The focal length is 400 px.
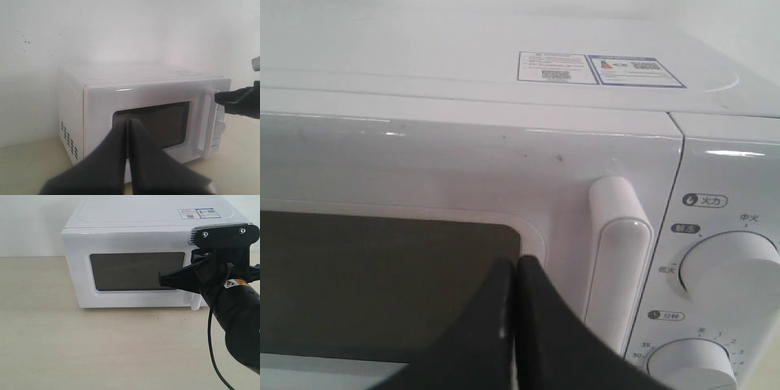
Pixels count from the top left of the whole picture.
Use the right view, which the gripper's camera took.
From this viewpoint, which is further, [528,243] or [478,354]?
[528,243]

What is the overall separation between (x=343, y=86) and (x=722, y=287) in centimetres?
20.9

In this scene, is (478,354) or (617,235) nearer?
(478,354)

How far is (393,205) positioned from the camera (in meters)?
0.19

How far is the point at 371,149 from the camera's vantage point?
174mm

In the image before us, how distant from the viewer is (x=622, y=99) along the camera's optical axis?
0.20 m

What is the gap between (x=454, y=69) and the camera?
0.24 metres

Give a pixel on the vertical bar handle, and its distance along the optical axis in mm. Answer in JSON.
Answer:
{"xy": [617, 260], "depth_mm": 154}

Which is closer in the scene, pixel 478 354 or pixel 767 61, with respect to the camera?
pixel 478 354

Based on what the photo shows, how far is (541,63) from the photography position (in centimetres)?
26.0

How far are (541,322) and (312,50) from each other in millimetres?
260

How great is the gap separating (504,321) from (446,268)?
140 mm

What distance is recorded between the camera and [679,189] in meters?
0.18

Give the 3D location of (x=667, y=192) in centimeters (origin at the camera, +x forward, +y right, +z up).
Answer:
(17.8, 6.6, -0.7)

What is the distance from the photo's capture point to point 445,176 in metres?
0.18

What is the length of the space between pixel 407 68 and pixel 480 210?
0.349 feet

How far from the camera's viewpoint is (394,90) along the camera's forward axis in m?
0.20

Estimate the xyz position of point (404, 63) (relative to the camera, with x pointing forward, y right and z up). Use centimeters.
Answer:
(24.7, -7.0, 7.0)
